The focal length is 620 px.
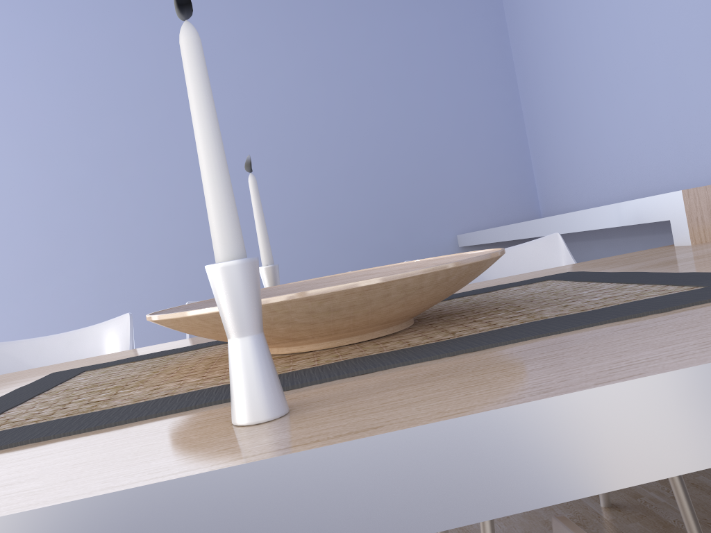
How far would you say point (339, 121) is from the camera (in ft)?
10.1

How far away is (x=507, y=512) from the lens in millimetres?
384

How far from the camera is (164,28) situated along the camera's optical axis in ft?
9.86

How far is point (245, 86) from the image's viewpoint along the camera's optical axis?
3043 mm

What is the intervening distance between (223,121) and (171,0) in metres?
0.64

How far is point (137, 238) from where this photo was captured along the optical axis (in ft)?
9.80

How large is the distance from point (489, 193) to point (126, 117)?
72.7 inches

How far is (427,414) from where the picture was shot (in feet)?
1.31

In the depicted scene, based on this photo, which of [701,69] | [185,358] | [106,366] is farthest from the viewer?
[701,69]

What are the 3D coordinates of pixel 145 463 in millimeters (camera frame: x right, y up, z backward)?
(-139, -131, -409)

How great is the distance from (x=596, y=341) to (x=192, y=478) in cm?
35

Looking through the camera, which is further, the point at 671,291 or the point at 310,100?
the point at 310,100

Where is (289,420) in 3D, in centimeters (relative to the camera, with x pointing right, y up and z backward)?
(-5, -11, -45)

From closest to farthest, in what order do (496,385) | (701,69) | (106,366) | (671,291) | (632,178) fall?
(496,385) → (671,291) → (106,366) → (701,69) → (632,178)

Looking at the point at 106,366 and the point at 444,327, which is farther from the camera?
the point at 106,366

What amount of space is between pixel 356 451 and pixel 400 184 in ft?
9.21

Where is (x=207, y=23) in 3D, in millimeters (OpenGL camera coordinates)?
(-725, 1195, -3025)

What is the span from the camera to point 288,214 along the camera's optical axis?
3.06 m

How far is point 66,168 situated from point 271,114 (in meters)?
1.02

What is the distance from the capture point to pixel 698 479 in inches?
71.3

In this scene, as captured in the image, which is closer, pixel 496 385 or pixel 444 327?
pixel 496 385

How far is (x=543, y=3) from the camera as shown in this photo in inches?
109

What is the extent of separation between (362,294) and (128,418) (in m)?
0.25
